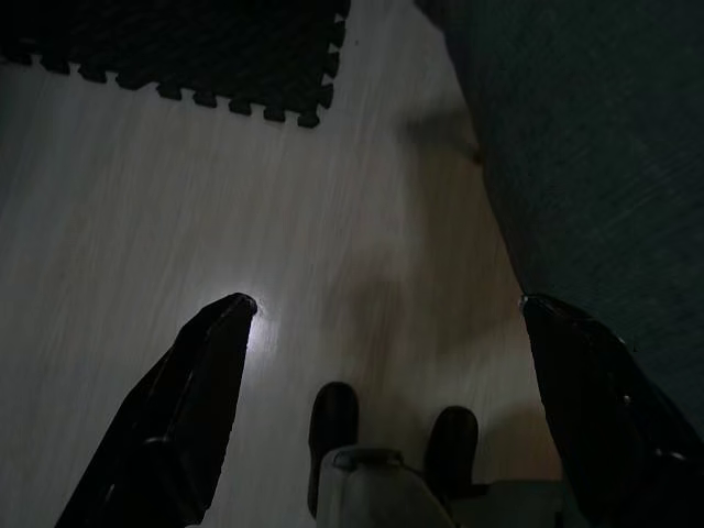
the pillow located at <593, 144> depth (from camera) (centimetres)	19.6
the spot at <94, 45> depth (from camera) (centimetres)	65.4
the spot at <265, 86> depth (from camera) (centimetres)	67.7
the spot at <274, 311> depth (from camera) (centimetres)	63.5
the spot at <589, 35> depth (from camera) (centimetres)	20.2
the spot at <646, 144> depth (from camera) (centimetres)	18.2
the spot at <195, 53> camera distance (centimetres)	67.0
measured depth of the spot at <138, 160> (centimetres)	64.0
